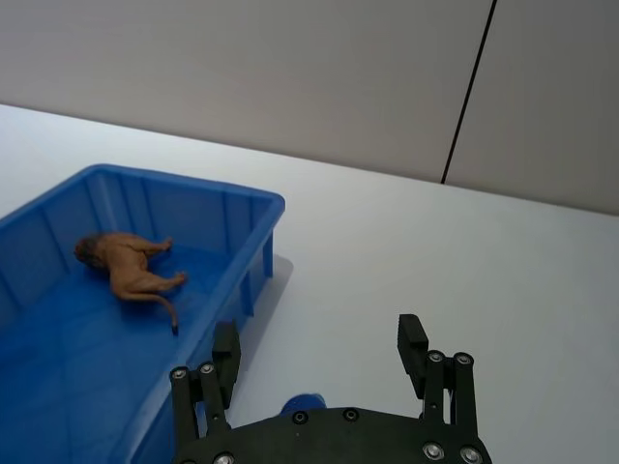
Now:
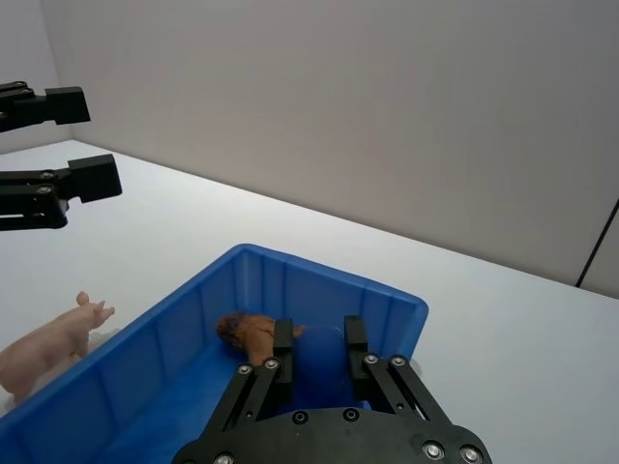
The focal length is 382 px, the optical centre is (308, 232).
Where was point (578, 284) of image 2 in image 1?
[443, 181]
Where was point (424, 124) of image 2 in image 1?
[288, 33]
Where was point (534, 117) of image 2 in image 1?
[388, 17]
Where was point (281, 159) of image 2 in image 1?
[151, 86]
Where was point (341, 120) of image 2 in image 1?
[206, 35]
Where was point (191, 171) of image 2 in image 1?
[55, 111]
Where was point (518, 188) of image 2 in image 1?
[383, 92]
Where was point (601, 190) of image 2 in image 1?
[451, 88]
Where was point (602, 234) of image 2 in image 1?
[456, 130]
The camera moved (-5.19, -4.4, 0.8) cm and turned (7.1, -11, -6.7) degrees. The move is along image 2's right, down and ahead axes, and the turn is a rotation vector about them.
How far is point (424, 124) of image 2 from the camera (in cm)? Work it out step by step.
Same point in image 1: (288, 33)
Lens distortion: small
Without the rotation = (288, 33) rotated by (-7.1, 11, 6.7) degrees = (381, 91)
Parallax in x = 381 - 424 = -43 px
Pixels from centre = 381 - 308 = 73 px
Depth = (focal length * move right - pixels from centre * move ahead) / parallax = (382 * (-5.19) - 73 * 0.8) / (-43) = (-1982.58 - 58.4) / (-43) = -2040.98 / (-43) = 47.5 cm
